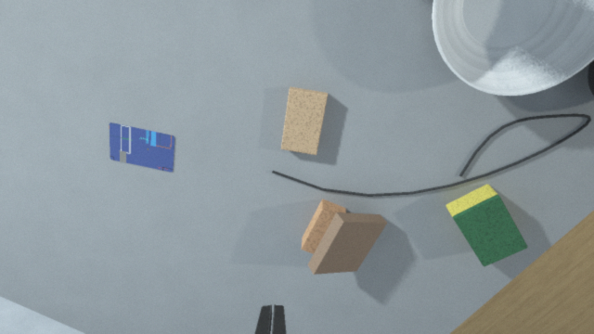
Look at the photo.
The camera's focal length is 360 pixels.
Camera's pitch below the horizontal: 65 deg
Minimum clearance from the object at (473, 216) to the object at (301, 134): 19 centimetres
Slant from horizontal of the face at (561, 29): 35 deg
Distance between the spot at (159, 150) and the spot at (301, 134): 19 centimetres
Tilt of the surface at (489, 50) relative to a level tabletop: 28 deg
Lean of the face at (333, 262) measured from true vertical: 59 deg
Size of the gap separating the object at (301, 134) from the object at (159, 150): 14 centimetres
